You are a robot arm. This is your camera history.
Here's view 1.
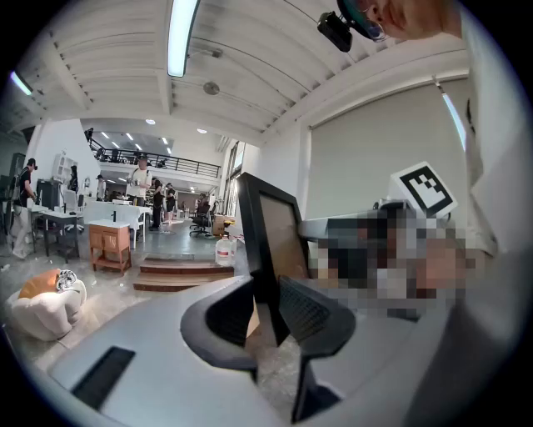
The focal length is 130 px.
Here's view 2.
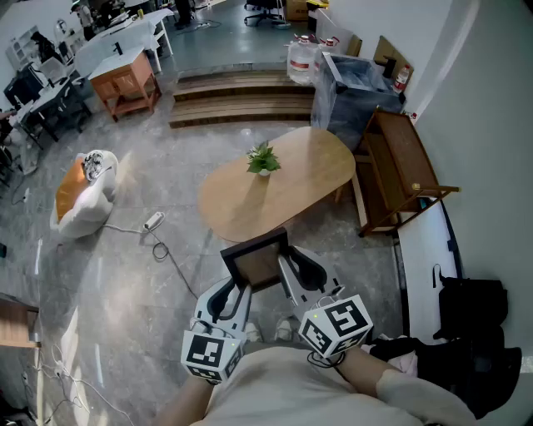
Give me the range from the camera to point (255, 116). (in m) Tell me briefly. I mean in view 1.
Estimated at 1.99 m.
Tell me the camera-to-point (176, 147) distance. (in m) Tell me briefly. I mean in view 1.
Somewhere near 5.74 m.
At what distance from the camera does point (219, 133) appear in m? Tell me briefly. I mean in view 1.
2.15 m or so.
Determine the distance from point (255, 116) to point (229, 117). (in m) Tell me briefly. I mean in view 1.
About 0.50 m, straight-line.
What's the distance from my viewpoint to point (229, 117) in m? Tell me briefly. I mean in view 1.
Looks like 2.02 m.
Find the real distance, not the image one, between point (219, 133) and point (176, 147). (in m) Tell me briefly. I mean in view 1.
About 5.89 m apart.
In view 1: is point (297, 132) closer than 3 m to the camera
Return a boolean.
true
